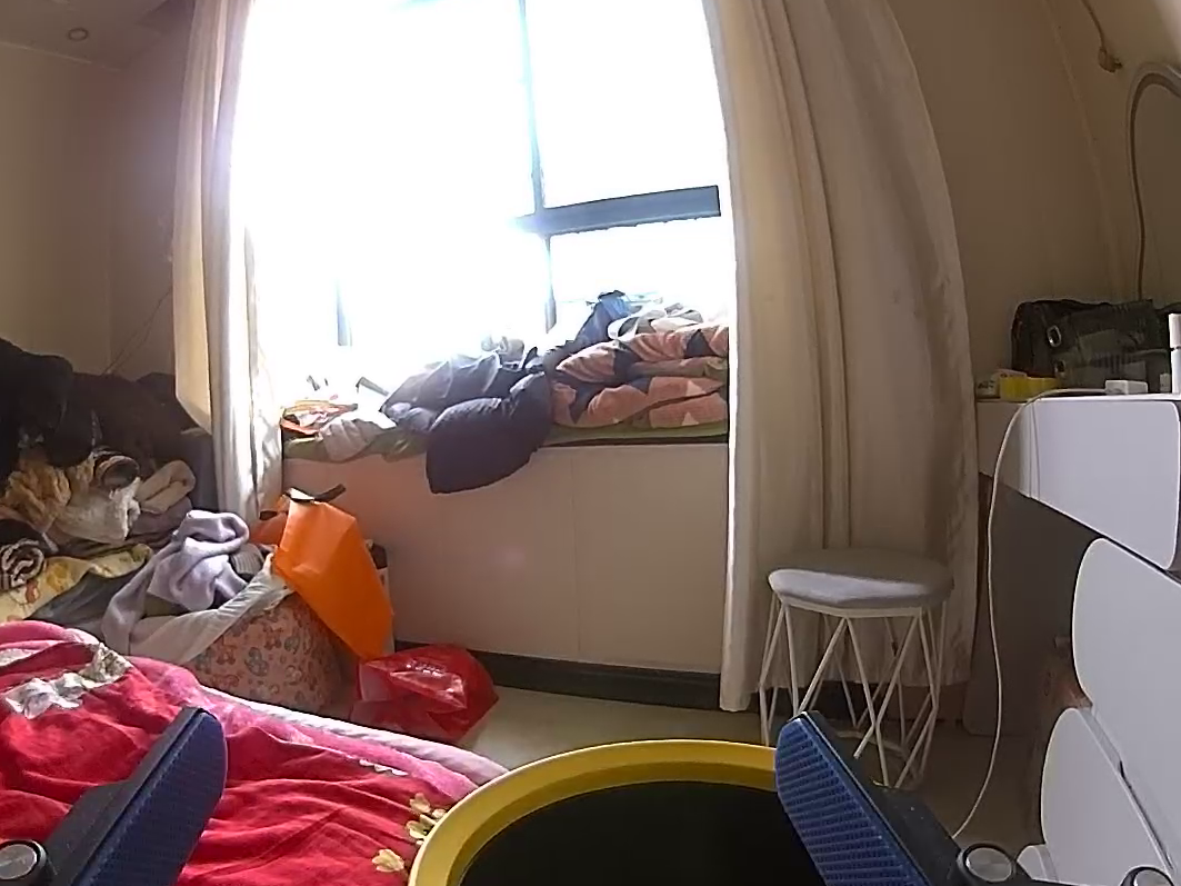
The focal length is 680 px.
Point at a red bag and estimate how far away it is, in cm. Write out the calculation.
Position in the image: (436, 694)
Edges: (358, 683), (497, 699)
Span in the image = sqrt((497 - 358)**2 + (699 - 683)**2) = 140 px
Physical span ~ 35.8 cm
Depth = focal length * physical span / span in the image = 680 * 35.8 / 140 = 173.9 cm
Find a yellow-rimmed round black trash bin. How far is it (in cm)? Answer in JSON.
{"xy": [632, 869], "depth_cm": 38.8}
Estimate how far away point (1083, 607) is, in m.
0.550
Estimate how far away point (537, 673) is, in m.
1.788
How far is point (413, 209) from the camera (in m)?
2.511
